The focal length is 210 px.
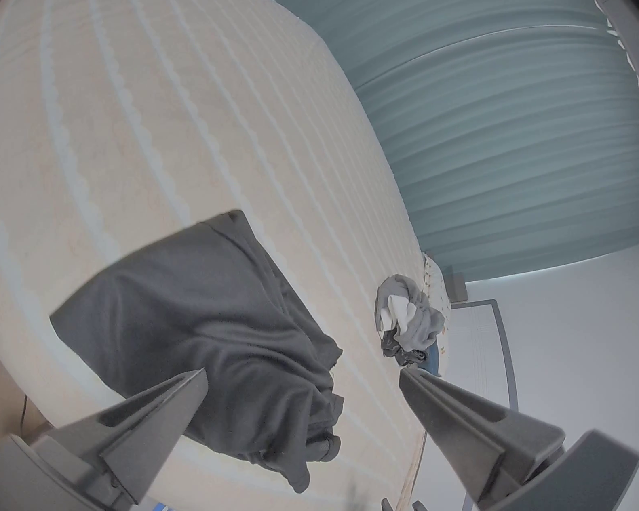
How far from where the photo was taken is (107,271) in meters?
0.106

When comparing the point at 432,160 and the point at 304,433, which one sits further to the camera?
the point at 432,160

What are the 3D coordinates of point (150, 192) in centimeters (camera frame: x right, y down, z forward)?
(-15.2, -6.0, 15.3)

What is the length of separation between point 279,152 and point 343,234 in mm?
205

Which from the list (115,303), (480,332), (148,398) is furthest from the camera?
(480,332)

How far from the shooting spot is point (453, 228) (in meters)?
1.468

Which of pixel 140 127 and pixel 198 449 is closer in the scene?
pixel 198 449

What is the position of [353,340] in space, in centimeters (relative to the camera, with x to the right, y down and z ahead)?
(6.6, 16.1, 38.0)

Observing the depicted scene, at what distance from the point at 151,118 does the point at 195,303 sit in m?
0.201

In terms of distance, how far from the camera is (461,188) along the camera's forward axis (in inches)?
51.86

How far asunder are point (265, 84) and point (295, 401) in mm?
508

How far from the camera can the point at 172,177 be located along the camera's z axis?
173 millimetres

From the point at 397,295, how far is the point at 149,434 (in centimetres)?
54.0

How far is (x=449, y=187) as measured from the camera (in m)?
1.352

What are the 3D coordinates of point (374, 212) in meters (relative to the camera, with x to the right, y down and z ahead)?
(0.173, -0.136, 0.657)

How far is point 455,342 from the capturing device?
1.106 meters

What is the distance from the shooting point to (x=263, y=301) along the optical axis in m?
0.184

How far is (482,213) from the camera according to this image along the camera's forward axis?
4.323ft

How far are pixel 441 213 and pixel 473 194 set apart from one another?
0.270m

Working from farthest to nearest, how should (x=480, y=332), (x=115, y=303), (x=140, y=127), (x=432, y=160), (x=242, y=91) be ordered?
1. (x=432, y=160)
2. (x=480, y=332)
3. (x=242, y=91)
4. (x=140, y=127)
5. (x=115, y=303)

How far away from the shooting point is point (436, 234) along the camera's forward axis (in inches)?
61.10

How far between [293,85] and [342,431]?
744mm

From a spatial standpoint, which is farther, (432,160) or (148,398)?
(432,160)
